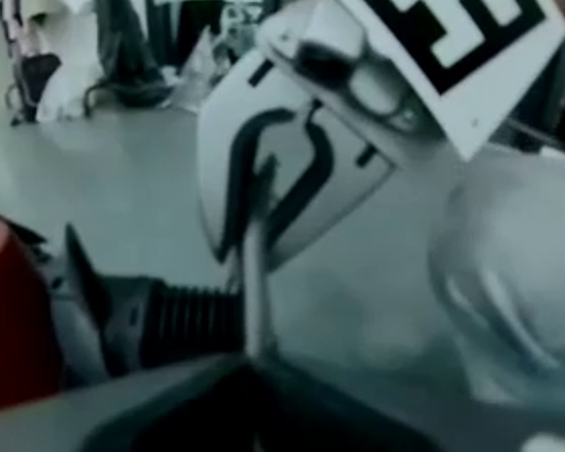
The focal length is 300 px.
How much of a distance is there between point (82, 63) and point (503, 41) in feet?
6.547

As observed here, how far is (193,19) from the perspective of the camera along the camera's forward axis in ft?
5.501

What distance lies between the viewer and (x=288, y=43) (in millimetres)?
120

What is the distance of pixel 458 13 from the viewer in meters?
0.091

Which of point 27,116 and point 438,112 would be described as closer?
point 438,112

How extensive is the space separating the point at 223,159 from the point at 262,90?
0.133ft

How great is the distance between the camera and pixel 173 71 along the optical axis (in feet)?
5.564

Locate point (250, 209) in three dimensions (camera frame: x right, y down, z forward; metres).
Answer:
(-0.018, -0.009, 0.174)

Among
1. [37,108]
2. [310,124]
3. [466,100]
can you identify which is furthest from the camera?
[37,108]

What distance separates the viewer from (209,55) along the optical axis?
141.1 cm

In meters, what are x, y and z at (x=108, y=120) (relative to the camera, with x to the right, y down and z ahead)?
(-0.882, -0.536, 1.345)

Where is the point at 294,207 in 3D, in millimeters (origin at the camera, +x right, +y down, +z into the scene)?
(7, -10, 169)

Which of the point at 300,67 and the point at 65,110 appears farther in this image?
the point at 65,110

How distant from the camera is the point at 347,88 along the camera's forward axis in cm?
13.2

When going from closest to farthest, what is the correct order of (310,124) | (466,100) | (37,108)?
(466,100), (310,124), (37,108)

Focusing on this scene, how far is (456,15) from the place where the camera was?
0.091 m

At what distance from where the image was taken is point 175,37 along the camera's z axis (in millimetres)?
1773

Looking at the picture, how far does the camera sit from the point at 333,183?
158 millimetres

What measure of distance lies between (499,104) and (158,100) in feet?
5.838

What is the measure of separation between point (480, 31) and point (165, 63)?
216.2 cm

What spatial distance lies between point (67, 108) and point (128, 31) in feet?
1.802

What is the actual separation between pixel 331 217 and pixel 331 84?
6.9 centimetres

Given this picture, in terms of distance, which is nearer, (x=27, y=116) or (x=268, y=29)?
(x=268, y=29)
